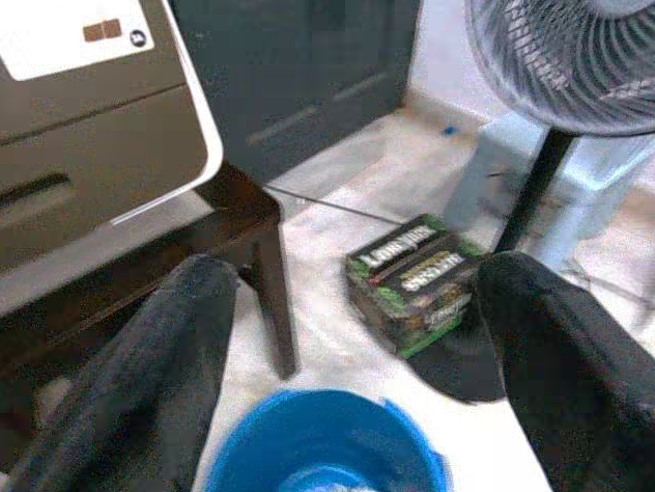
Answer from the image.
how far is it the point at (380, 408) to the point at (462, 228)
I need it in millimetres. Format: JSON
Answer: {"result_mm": 627}
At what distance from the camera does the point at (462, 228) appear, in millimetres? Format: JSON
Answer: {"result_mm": 1041}
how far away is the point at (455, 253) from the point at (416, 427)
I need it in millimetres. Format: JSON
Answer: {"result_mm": 388}
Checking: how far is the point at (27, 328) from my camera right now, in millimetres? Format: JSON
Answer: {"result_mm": 366}
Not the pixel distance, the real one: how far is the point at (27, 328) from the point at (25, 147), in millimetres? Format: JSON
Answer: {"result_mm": 173}
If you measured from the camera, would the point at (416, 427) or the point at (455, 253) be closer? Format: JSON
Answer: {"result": "point at (416, 427)"}
